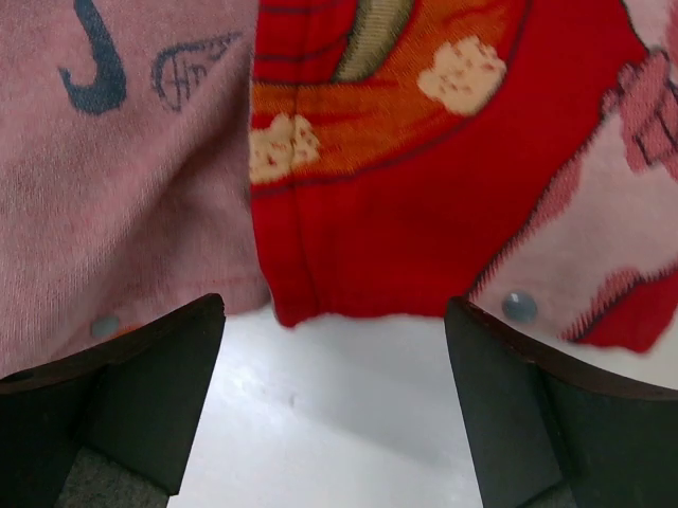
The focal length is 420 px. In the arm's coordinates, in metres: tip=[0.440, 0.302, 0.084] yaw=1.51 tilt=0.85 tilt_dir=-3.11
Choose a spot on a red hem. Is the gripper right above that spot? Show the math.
Red hem: pixel (360, 254)
Spot straight below the gripper: (345, 291)
Gap right in the image: about 0.007 m
Gap up in the image: about 0.017 m
Image right, in the arm's axes = (cos(yaw), sin(yaw)) = (cos(1.51), sin(1.51)) = (0.061, 0.998)
Image up, in the arm's axes = (-sin(yaw), cos(yaw)) = (-0.998, 0.061)
Move = gap right * image right + gap up * image up = 0.007 * (0.061, 0.998) + 0.017 * (-0.998, 0.061) = (-0.017, 0.008) m
Target = tip + move = (0.440, 0.302) + (-0.017, 0.008) = (0.423, 0.310) m
Length of the move = sqrt((-0.017)^2 + 0.008^2) = 0.019 m
Lined up (within 0.02 m)? 0.019 < 0.02, so yes
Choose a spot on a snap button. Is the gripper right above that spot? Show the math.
Snap button: pixel (519, 307)
Spot straight below the gripper: (345, 291)
Gap right in the image: about 0.078 m
Gap up in the image: about -0.006 m
Image right, in the arm's axes = (cos(yaw), sin(yaw)) = (cos(1.51), sin(1.51)) = (0.061, 0.998)
Image up, in the arm's axes = (-sin(yaw), cos(yaw)) = (-0.998, 0.061)
Move = gap right * image right + gap up * image up = 0.078 * (0.061, 0.998) + (-0.006) * (-0.998, 0.061) = (0.011, 0.077) m
Target = tip + move = (0.440, 0.302) + (0.011, 0.077) = (0.451, 0.379) m
Length of the move = sqrt(0.011^2 + 0.077^2) = 0.078 m
Lined up (within 0.02 m)? 0.078 >= 0.02, so no
